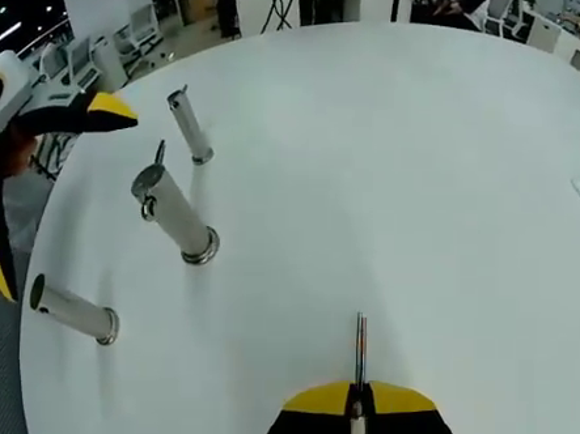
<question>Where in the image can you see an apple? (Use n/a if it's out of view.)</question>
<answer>n/a</answer>
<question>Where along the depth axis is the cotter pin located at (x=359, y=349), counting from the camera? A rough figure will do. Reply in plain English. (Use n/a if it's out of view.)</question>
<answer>Roughly 121 millimeters.</answer>
